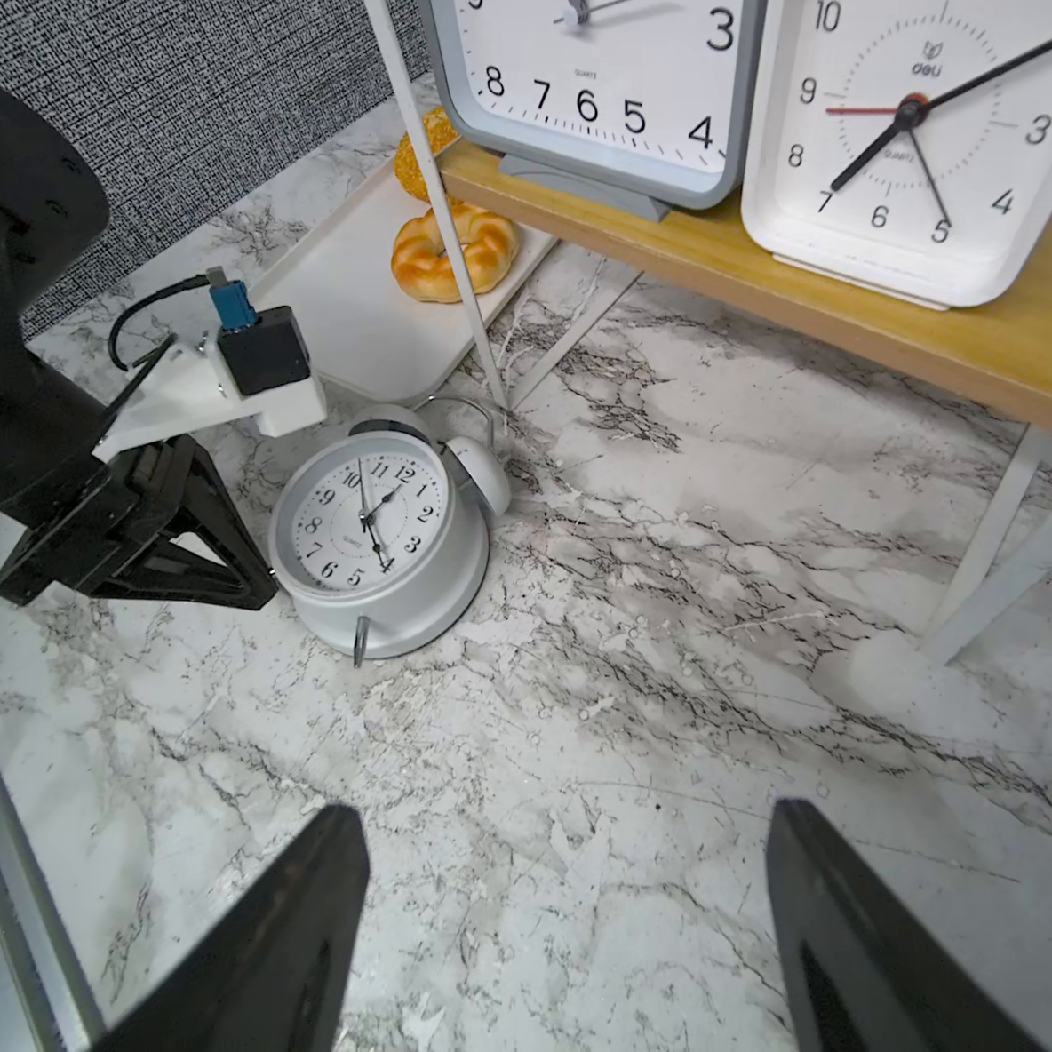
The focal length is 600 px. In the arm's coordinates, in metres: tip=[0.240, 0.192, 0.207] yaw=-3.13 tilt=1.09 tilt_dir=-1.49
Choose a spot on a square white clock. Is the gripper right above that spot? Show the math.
Square white clock: pixel (932, 94)
Going straight down, the gripper lands at: (631, 919)
Error right in the image ≈ 0.103 m
Error up in the image ≈ 0.166 m
Image right, in the arm's axes = (cos(yaw), sin(yaw)) = (cos(-3.13), sin(-3.13)) = (-1.000, -0.012)
Image up, in the arm's axes = (-sin(yaw), cos(yaw)) = (0.012, -1.000)
Move = error right · image right + error up · image up = 0.103 · (-1.000, -0.012) + 0.166 · (0.012, -1.000) = (-0.101, -0.167) m
Goal = tip + move = (0.240, 0.192) + (-0.101, -0.167) = (0.139, 0.025) m
Length of the move = √((-0.101)² + (-0.167)²) = 0.195 m
Lined up (within 0.02 m)? 0.195 ≥ 0.02, so no
